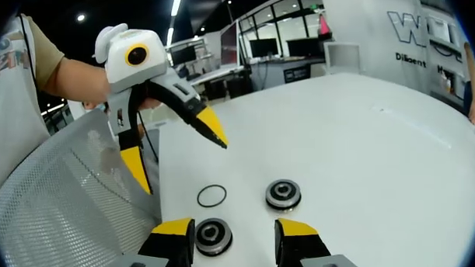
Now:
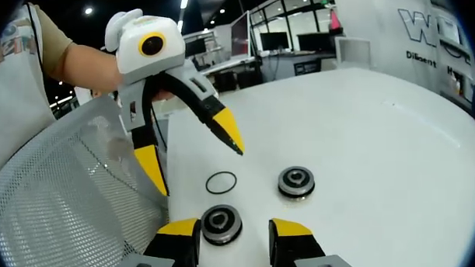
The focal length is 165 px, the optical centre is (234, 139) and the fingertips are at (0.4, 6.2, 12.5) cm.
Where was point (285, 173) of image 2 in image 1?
[272, 186]
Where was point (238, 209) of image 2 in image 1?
[228, 222]
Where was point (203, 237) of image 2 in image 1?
[196, 247]
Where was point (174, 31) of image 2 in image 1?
[156, 42]
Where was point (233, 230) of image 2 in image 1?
[224, 242]
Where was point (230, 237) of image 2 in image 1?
[221, 248]
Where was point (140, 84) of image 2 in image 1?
[126, 93]
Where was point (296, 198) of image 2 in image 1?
[284, 210]
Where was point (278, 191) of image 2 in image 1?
[266, 203]
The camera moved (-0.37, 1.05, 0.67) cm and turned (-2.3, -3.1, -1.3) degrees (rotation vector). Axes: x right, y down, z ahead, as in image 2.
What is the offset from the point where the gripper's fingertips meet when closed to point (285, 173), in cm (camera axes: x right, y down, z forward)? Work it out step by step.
Match in image 1: (272, 186)
Lens distortion: small
With the camera's turn undone = (272, 186) rotated by (2.3, 3.1, 1.3) degrees = (280, 180)
Shift in y = 180 - 173 = 7 px, too small to triangulate
Estimated depth: about 18.5 cm
Right of the camera: about 6.1 cm
Down from the camera: about 4.0 cm
Offset = (right, down, depth) - fingertips = (6.1, 4.0, 18.5) - (0.4, 6.2, 12.5) = (5.7, -2.2, 6.0) cm
If I closed now, would that point be between the fingertips? no
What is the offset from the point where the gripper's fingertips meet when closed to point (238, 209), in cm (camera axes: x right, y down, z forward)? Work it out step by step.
Match in image 1: (228, 222)
Lens distortion: small
With the camera's turn undone = (228, 222) rotated by (2.3, 3.1, 1.3) degrees = (235, 214)
Shift in y = 214 - 209 = 5 px, too small to triangulate
Estimated depth: about 17.8 cm
Right of the camera: about 0.5 cm
Down from the camera: about 8.0 cm
Offset = (right, down, depth) - fingertips = (0.5, 8.0, 17.8) - (0.4, 6.2, 12.5) = (0.1, 1.8, 5.3) cm
If I closed now, would that point be between the fingertips? no
